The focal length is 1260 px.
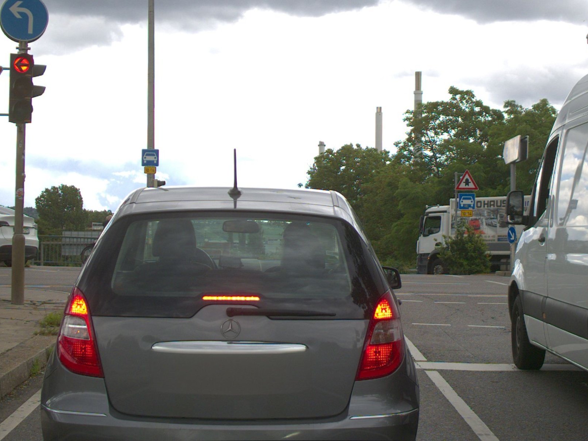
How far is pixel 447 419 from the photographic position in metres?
8.80

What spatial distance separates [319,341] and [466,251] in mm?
40061

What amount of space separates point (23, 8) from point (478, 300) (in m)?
8.90

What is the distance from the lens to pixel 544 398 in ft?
33.2

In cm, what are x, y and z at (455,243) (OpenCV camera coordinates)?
(642, 93, 4991)

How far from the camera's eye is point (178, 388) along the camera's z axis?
5515mm

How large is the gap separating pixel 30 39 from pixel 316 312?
11037 millimetres

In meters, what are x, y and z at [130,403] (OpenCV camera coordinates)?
(-0.71, 0.79, 5.49)

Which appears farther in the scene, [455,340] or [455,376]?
[455,340]

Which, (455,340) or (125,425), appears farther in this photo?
(455,340)

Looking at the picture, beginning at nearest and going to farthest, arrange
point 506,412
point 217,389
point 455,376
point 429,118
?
point 217,389
point 506,412
point 455,376
point 429,118

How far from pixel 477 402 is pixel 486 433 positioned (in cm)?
138

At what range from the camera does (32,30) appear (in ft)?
51.5

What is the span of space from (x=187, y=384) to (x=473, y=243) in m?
40.0

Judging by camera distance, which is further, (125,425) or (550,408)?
(550,408)

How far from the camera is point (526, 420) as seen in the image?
29.2ft

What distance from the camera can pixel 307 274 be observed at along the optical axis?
18.3ft

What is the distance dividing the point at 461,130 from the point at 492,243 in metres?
30.2

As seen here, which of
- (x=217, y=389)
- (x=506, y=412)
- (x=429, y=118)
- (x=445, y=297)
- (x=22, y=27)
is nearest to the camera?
(x=217, y=389)

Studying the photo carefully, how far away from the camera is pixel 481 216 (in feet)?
148

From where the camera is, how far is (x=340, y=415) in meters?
5.50

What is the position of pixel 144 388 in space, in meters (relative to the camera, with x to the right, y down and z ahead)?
(-0.65, 0.73, 5.50)

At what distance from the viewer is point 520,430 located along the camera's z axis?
8498 millimetres
